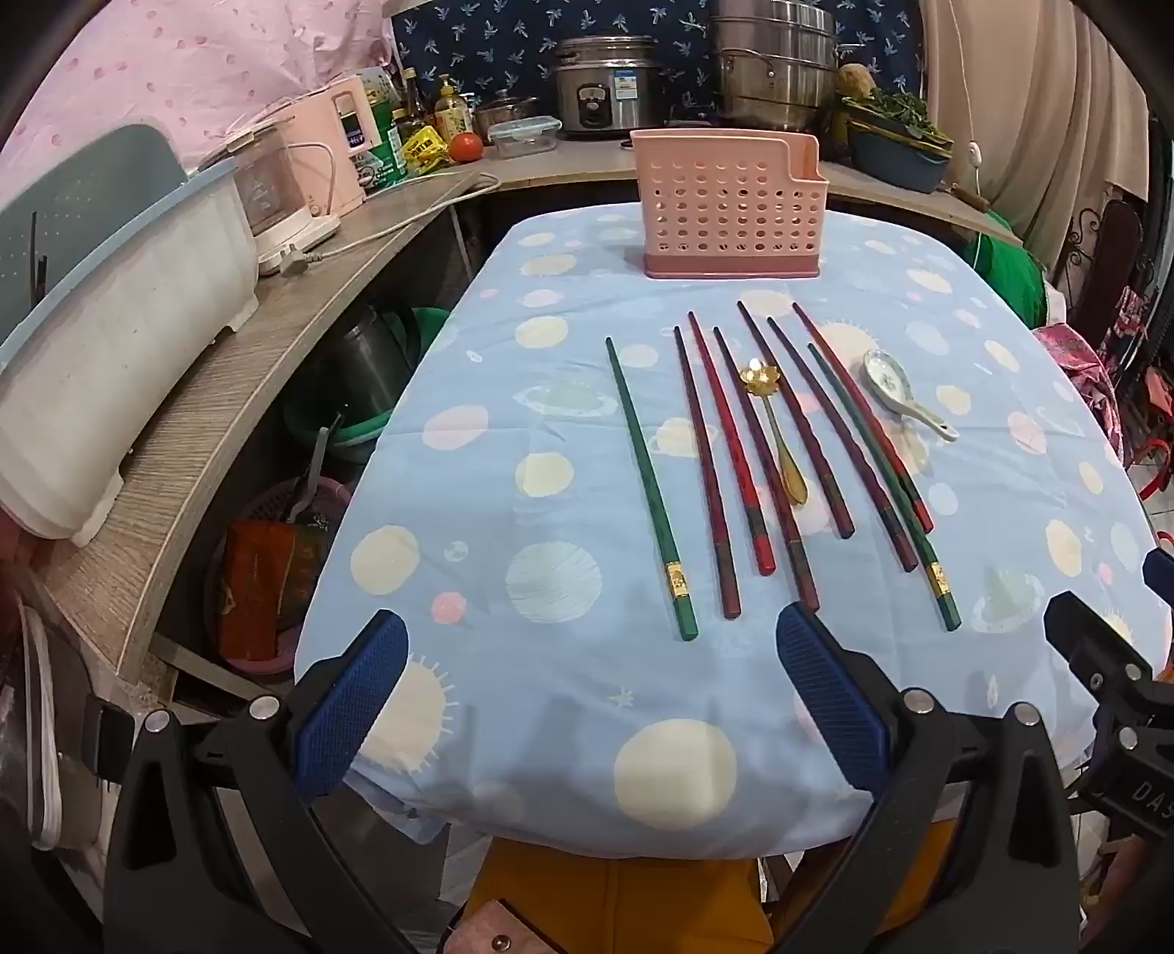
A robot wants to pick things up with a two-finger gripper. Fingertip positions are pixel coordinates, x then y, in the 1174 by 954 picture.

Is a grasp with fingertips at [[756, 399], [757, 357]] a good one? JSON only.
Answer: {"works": true}

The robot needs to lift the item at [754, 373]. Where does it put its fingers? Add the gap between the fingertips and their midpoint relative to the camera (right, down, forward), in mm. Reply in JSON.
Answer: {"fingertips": [[738, 355], [783, 399]], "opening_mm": 54, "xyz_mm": [121, -71, 298]}

